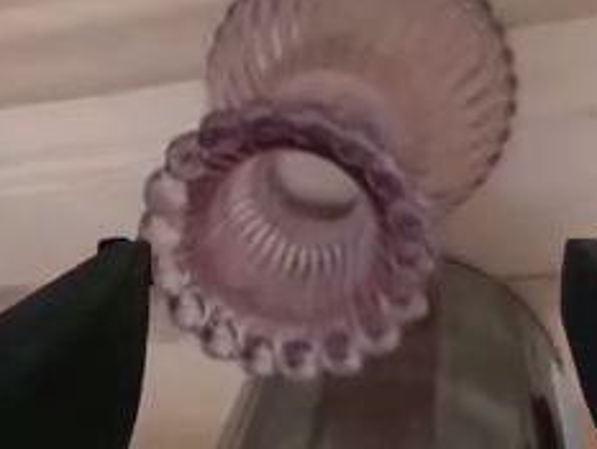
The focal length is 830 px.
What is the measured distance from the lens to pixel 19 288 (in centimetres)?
22.4

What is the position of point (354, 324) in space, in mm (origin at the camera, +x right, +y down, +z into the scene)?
(8, 13, 116)

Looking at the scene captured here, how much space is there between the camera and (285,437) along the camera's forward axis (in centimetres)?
14.0

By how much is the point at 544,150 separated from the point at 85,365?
133 millimetres

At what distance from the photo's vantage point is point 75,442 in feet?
0.265

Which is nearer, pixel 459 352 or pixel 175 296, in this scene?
pixel 175 296

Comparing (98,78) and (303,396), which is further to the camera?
(98,78)

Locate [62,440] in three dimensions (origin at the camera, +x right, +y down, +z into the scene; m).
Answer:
(-0.021, 0.019, 0.077)

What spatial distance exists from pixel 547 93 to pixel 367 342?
9.1 centimetres

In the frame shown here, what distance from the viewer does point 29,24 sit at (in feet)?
0.642

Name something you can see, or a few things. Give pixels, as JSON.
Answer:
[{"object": "pink holder", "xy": [321, 183]}]

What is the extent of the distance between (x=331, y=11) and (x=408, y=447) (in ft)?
0.299

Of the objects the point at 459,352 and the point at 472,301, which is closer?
the point at 459,352

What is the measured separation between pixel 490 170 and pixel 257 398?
0.074m

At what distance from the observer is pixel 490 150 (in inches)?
7.30

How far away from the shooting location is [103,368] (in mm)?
87

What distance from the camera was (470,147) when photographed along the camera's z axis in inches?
7.16

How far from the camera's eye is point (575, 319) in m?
0.106
